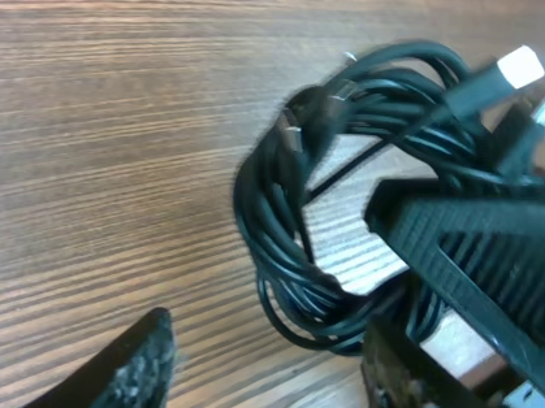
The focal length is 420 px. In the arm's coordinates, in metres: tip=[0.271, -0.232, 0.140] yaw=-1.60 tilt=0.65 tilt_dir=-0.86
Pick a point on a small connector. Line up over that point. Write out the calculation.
Small connector: at (535, 112)
Where the gripper would land: (131, 235)
Gap right in the image ≈ 0.065 m
Gap up in the image ≈ 0.053 m
Image right, in the arm's axes = (cos(yaw), sin(yaw)) = (cos(-1.60), sin(-1.60)) = (-0.029, -1.000)
Image up, in the arm's axes = (-sin(yaw), cos(yaw)) = (1.000, -0.029)
Move = gap right × image right + gap up × image up = 0.065 × (-0.029, -1.000) + 0.053 × (1.000, -0.029) = (0.051, -0.067) m
Target = tip + move = (0.271, -0.232) + (0.051, -0.067) = (0.322, -0.299) m
Distance to move = √(0.051² + (-0.067)²) = 0.084 m
Lined up before the move (within 0.02 m)? 0.084 ≥ 0.02, so no
